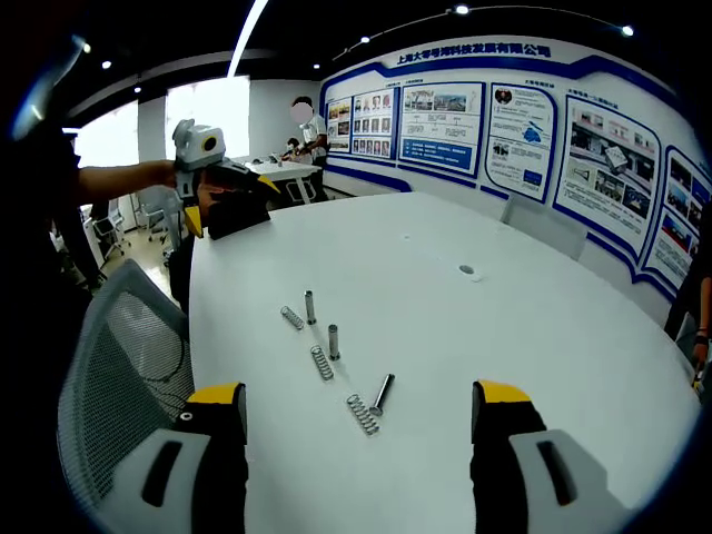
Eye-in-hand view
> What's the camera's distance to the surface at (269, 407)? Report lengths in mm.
236 millimetres
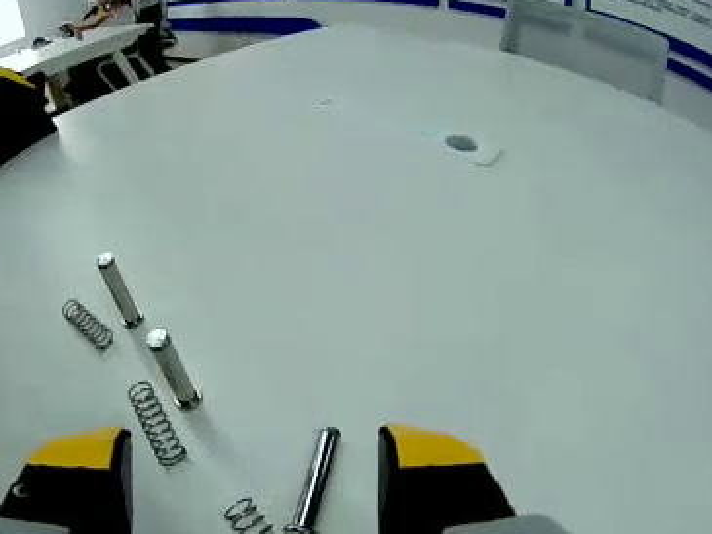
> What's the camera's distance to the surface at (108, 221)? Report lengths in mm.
346 millimetres
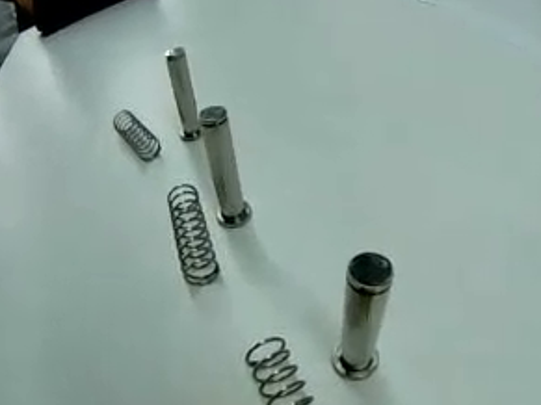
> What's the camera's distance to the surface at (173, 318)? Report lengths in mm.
153 millimetres
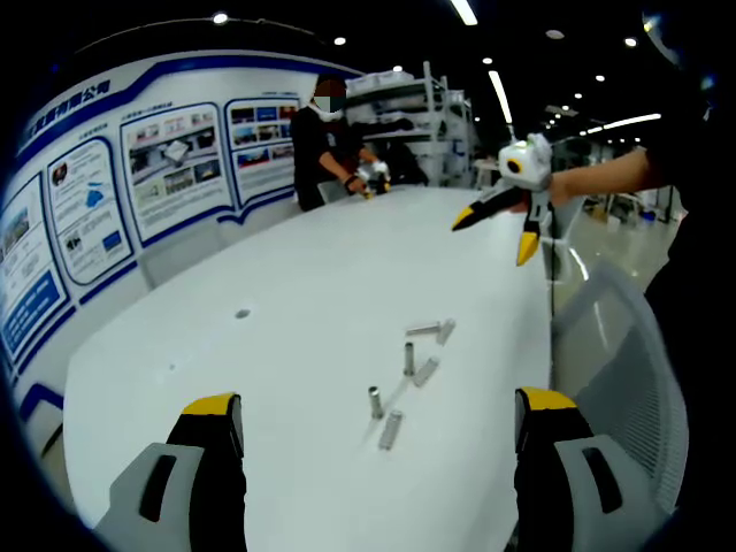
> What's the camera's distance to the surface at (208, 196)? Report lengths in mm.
1699 millimetres
